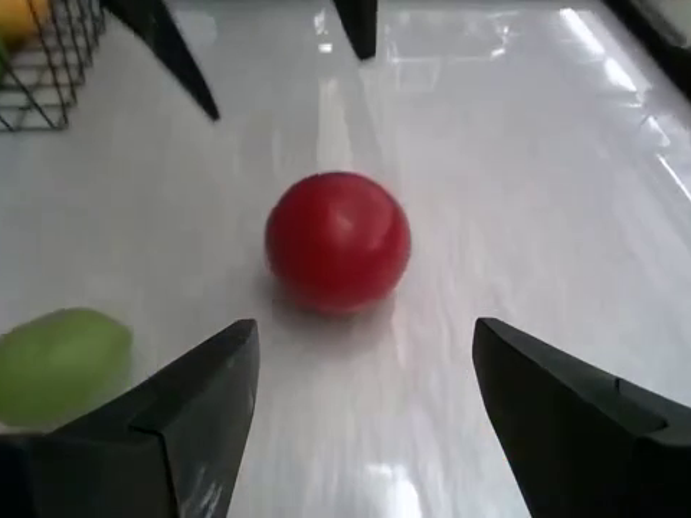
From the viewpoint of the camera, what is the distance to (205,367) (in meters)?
0.08

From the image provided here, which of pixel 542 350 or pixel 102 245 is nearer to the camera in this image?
pixel 542 350

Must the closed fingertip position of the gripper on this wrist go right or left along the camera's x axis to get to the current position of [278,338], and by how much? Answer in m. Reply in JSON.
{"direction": "left", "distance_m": 0.039}

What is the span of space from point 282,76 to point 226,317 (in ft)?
0.72

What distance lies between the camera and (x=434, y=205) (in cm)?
29.5

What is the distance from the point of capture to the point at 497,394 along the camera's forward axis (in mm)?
96

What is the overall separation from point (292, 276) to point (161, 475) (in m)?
0.16

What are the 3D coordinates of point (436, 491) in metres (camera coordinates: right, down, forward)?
(0.038, 0.097, 0.194)

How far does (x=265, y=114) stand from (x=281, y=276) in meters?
0.17

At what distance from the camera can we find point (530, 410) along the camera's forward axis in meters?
0.08

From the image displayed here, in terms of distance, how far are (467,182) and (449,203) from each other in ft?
0.08

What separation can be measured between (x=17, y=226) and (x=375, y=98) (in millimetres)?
256

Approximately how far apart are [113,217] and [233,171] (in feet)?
0.26

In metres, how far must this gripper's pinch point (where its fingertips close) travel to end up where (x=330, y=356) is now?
0.12

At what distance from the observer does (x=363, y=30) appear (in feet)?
0.69

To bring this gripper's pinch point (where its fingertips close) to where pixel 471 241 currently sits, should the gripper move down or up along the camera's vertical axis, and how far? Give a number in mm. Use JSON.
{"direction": "up", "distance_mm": 30}

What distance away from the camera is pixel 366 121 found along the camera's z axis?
0.34 m

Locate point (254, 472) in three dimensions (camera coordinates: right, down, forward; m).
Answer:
(-0.038, 0.090, 0.193)

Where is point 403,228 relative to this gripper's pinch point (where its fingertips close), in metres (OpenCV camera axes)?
(0.021, -0.034, 0.110)

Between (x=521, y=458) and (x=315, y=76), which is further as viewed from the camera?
(x=315, y=76)

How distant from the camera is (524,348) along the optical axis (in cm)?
8.8

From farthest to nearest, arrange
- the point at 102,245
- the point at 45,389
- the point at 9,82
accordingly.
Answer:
1. the point at 9,82
2. the point at 102,245
3. the point at 45,389

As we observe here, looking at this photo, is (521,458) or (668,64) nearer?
(521,458)

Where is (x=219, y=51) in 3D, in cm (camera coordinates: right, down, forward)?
(-10.5, -17.3, 38.6)

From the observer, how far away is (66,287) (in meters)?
0.24

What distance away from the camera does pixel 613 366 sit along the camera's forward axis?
0.23 metres

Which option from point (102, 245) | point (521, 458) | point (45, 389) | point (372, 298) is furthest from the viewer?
point (102, 245)
